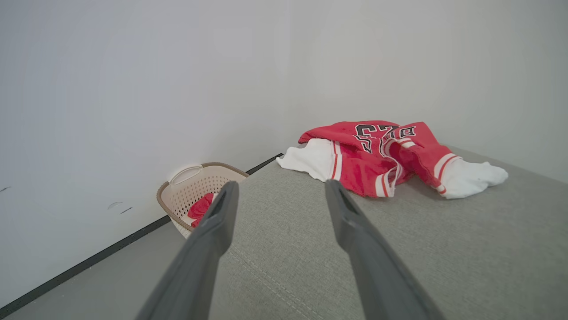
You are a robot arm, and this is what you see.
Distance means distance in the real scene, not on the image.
**Please determine how far apart the spot at (203, 30) and the spot at (118, 119) are.**
0.355 m.

**how far is it the spot at (206, 179) to the garment at (381, 156)**
0.634 m.

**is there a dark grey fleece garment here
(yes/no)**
No.

